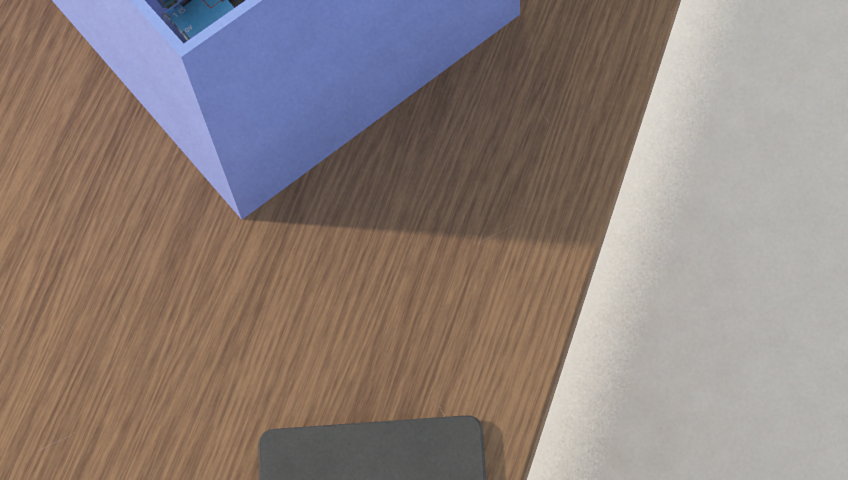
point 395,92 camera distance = 113.6cm
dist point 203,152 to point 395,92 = 15.2cm
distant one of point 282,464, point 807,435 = point 807,435
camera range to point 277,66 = 100.1cm
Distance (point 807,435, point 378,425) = 100.8cm
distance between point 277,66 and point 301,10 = 4.6cm
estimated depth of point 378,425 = 104.2cm
